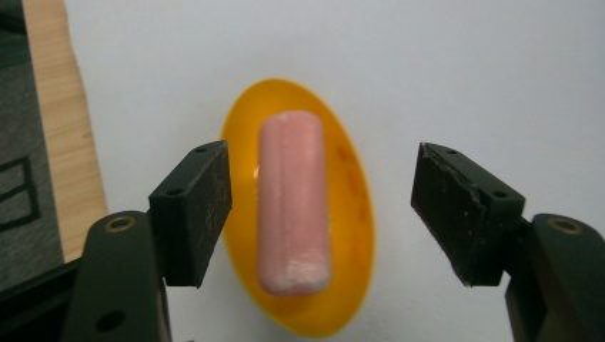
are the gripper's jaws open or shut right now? open
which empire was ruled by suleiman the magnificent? suleiman the magnificent ruled the ottoman empire.
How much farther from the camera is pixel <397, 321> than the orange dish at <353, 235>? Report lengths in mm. 24 mm
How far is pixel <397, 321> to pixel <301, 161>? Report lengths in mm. 120 mm
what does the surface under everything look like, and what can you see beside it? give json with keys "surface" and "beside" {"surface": "plain white top with a light wood edge", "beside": "dark grey floor"}
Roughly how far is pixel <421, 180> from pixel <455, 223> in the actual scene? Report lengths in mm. 22 mm
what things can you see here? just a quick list a pink sausage-shaped object, an orange oval dish, black gripper jaws, a white surface
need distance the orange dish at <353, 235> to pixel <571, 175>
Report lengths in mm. 176 mm
